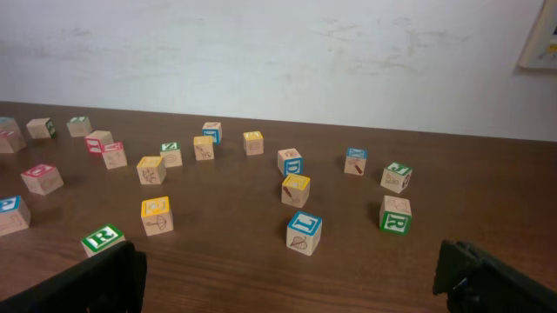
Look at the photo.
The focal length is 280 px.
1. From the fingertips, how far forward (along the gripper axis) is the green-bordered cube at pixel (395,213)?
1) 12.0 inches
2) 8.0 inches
2)
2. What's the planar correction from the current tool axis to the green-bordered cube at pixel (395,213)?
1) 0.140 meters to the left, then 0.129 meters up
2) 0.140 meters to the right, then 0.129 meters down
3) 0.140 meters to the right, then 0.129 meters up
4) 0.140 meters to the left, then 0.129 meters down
2)
